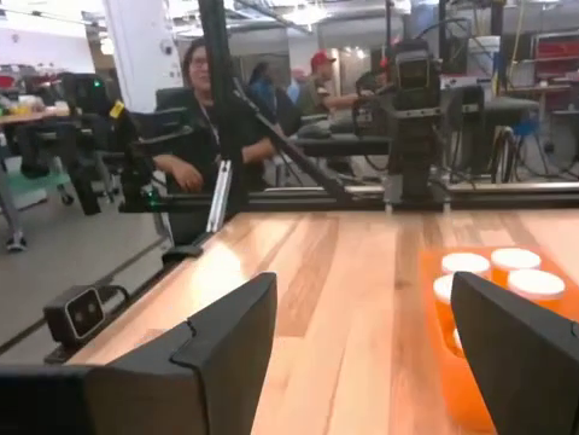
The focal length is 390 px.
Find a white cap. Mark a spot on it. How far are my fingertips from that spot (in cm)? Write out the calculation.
Where the fingertips would meet: pixel (365, 286), depth ~ 10.9 cm
White cap: pixel (534, 284), depth ~ 33.6 cm
Ahead = object depth - fingertip depth = 33.6 - 10.9 = 22.7 cm
Right of the fingertips ~ 16.8 cm
Down from the fingertips ~ 3.7 cm
Total distance = sqrt(ahead**2 + right**2 + down**2) = sqrt(22.7**2 + 16.8**2 + 3.7**2) = 28.5 cm
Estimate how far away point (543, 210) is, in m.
0.708
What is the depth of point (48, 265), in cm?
256.0
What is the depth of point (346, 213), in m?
0.760
